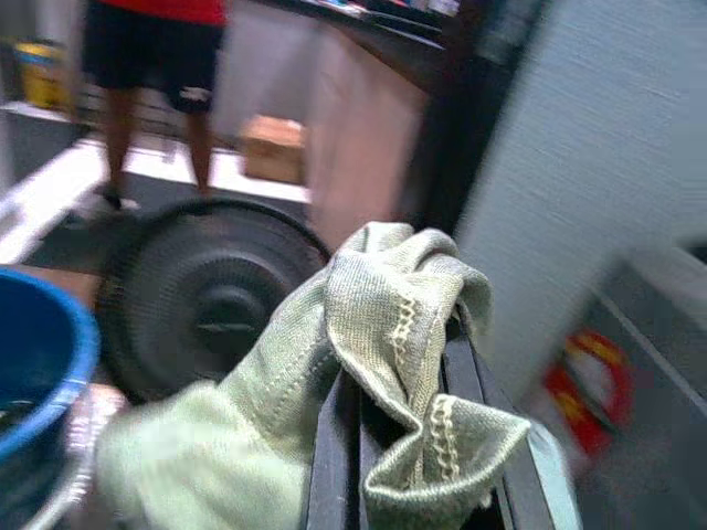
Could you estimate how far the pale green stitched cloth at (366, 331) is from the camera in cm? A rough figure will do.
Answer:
7 centimeters
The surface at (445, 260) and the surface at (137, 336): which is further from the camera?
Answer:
the surface at (137, 336)
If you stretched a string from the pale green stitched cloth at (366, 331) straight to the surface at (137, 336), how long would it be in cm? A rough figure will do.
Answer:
55 centimeters
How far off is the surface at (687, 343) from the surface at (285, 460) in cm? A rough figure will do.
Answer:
27 centimeters
